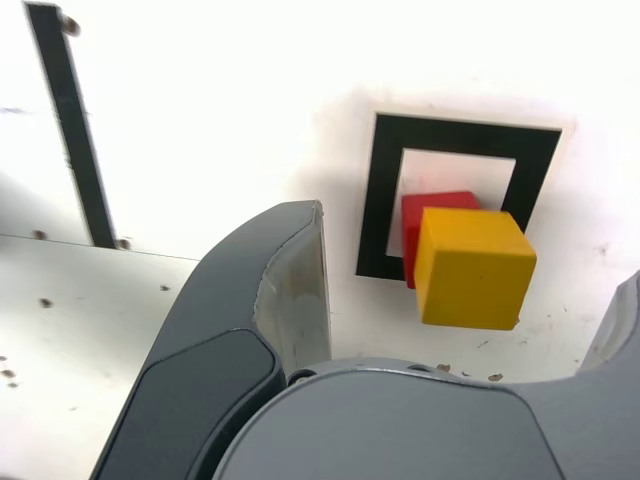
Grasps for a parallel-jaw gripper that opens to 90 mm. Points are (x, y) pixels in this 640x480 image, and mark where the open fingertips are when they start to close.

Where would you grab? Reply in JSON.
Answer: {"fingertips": [[385, 283], [551, 228]]}

